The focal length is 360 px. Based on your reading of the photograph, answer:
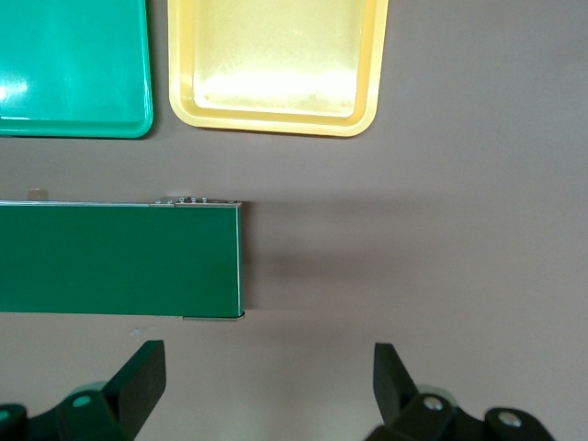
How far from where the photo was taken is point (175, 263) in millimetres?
461

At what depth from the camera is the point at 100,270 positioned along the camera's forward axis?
1.526 feet

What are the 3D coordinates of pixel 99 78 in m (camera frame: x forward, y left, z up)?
(0.475, 0.265, 0.194)

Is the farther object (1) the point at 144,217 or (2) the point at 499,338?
(2) the point at 499,338

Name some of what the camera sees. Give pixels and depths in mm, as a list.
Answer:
- yellow tray (276,64): 466 mm
- long dark-green conveyor belt (119,257): 460 mm

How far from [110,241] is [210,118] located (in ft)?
0.67

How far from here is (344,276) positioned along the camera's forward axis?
532mm

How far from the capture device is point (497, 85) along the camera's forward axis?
46.5 centimetres

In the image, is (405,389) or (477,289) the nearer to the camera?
(405,389)

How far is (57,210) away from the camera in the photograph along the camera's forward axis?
448 millimetres

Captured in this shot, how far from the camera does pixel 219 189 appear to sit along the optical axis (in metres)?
0.51

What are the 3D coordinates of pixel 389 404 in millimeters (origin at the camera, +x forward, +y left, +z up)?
(124, -32, -64)

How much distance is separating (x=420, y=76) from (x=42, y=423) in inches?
19.68

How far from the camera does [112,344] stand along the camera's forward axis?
570 millimetres

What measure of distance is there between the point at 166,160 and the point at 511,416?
0.49m

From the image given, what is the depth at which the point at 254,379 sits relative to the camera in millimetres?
578

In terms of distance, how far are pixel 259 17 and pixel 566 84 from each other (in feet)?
1.34

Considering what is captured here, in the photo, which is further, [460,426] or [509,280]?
[509,280]
